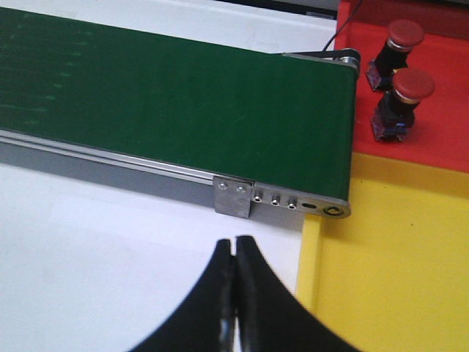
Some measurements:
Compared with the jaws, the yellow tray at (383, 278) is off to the right.
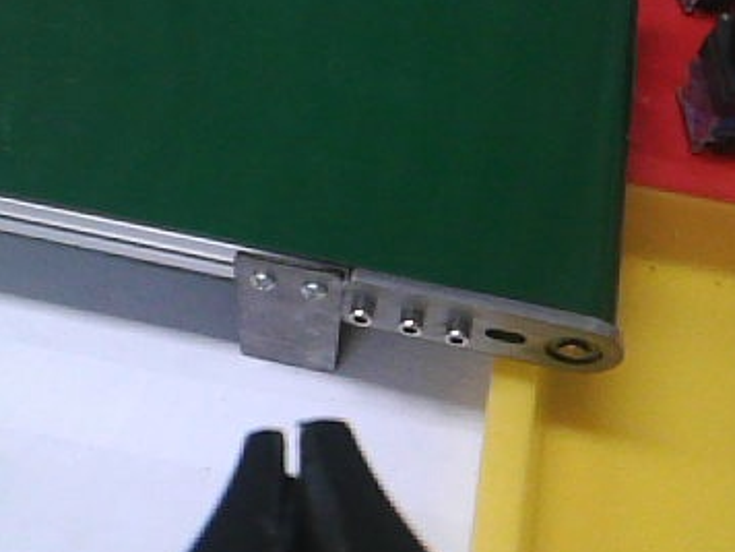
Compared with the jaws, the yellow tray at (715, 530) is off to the right.
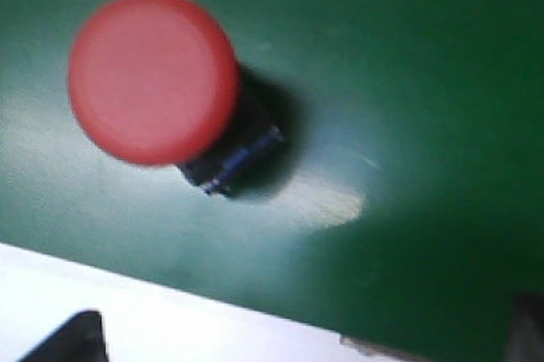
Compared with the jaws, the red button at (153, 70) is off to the left.
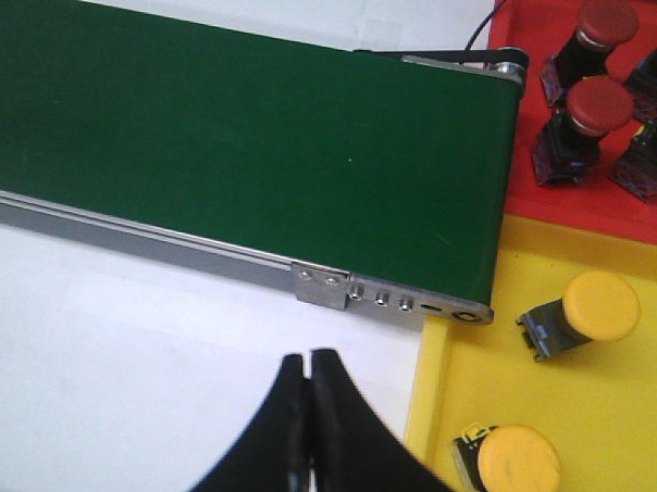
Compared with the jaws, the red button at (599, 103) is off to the right.
